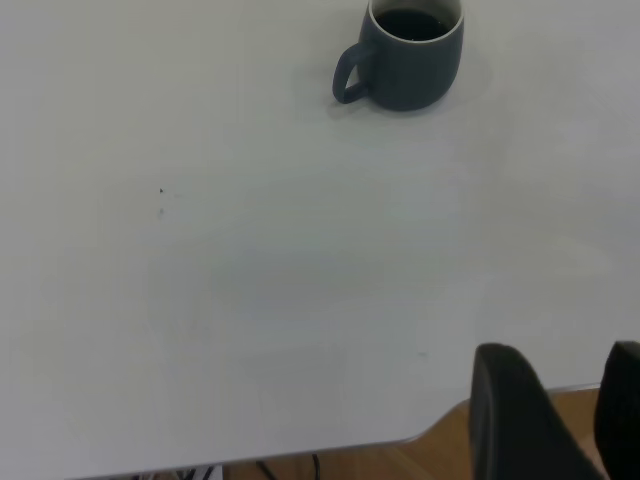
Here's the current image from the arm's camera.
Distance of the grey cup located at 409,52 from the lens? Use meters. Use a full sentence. From the viewpoint of this photo, the grey cup located at 409,52 is 0.494 m away.
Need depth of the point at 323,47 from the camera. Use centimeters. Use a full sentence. The distance from the camera to the point at 323,47 is 60.3 cm.
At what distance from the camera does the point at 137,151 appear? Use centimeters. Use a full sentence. The camera is separated from the point at 137,151 by 55.8 cm.
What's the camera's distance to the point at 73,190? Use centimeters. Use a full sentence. The point at 73,190 sits 54.3 cm from the camera.
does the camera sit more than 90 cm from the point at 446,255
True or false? false
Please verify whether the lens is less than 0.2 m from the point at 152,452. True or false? false
